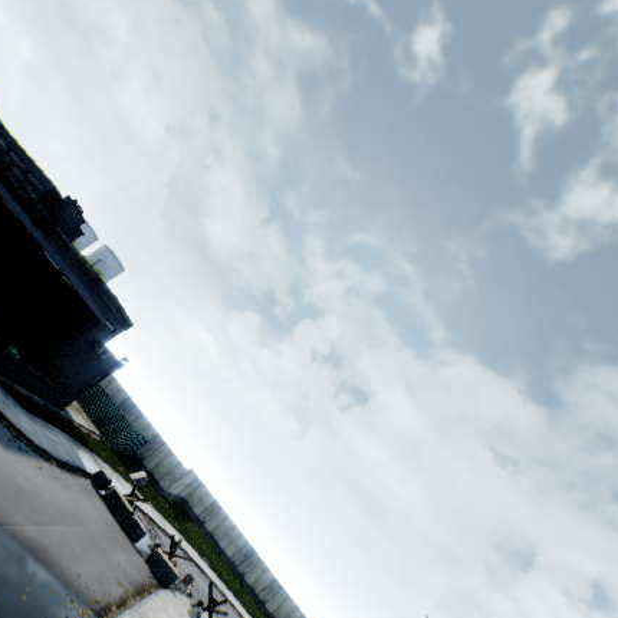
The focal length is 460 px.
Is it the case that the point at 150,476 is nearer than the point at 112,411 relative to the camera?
No

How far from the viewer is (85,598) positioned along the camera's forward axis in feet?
41.4

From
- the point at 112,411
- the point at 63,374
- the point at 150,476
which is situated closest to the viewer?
the point at 63,374

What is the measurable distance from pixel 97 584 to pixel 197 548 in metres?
27.1

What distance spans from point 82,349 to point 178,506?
2704 centimetres

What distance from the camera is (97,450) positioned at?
97.6ft

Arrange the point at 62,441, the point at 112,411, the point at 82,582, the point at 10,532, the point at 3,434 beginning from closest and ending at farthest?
the point at 10,532 → the point at 82,582 → the point at 3,434 → the point at 62,441 → the point at 112,411

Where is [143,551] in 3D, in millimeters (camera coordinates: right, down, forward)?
(-8932, 12987, 22276)

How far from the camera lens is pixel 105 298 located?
26017mm

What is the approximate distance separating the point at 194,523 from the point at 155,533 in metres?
21.7

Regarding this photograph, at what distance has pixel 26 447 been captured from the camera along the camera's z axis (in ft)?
58.1

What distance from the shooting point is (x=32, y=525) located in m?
13.0

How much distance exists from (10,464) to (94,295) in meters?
13.0

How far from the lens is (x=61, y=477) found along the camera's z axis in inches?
744

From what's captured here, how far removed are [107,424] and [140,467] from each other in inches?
280

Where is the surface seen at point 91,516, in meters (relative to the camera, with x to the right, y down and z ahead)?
(-9.90, 9.42, 18.77)

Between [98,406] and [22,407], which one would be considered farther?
[98,406]

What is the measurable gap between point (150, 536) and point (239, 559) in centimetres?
2728

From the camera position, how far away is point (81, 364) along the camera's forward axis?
2816 cm

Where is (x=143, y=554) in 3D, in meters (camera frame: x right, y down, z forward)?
(-8.78, 12.92, 21.89)

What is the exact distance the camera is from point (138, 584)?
17.9m

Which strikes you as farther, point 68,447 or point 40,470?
point 68,447

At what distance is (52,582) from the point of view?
1151 centimetres
